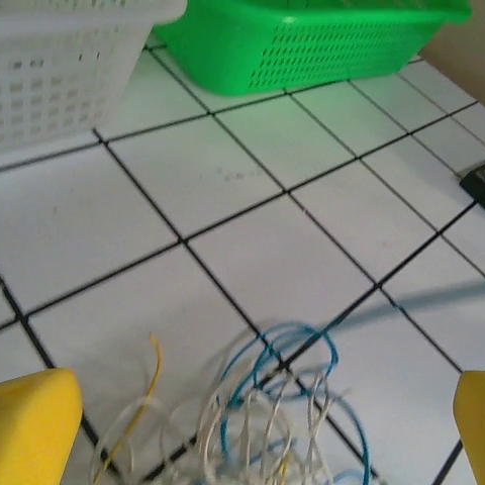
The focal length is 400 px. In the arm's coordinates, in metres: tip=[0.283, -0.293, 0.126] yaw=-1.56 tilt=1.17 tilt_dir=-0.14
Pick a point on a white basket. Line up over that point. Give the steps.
White basket: at (34, 71)
Where the gripper would land: (182, 476)
Offset right in the image ≈ -0.110 m
Offset up in the image ≈ 0.166 m
Image right, in the arm's axes = (cos(yaw), sin(yaw)) = (cos(-1.56), sin(-1.56)) = (0.011, -1.000)
Image up, in the arm's axes = (-sin(yaw), cos(yaw)) = (1.000, 0.011)
Move = offset right × image right + offset up × image up = -0.110 × (0.011, -1.000) + 0.166 × (1.000, 0.011) = (0.165, 0.112) m
Goal = tip + move = (0.283, -0.293) + (0.165, 0.112) = (0.448, -0.181) m
Distance to move = √(0.165² + 0.112²) = 0.199 m
Already lined up (within 0.02 m)? 0.199 ≥ 0.02, so no
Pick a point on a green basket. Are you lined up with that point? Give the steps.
Green basket: at (234, 45)
Where the gripper would land: (182, 476)
Offset right in the image ≈ -0.006 m (measured parallel to the ground, though from here the point appears right of the landing spot)
Offset up in the image ≈ 0.282 m
Image right, in the arm's axes = (cos(yaw), sin(yaw)) = (cos(-1.56), sin(-1.56)) = (0.011, -1.000)
Image up, in the arm's axes = (-sin(yaw), cos(yaw)) = (1.000, 0.011)
Move = offset right × image right + offset up × image up = -0.006 × (0.011, -1.000) + 0.282 × (1.000, 0.011) = (0.282, 0.009) m
Goal = tip + move = (0.283, -0.293) + (0.282, 0.009) = (0.565, -0.284) m
Distance to move = √(0.282² + 0.009²) = 0.282 m
Lined up (within 0.02 m)? 0.282 ≥ 0.02, so no
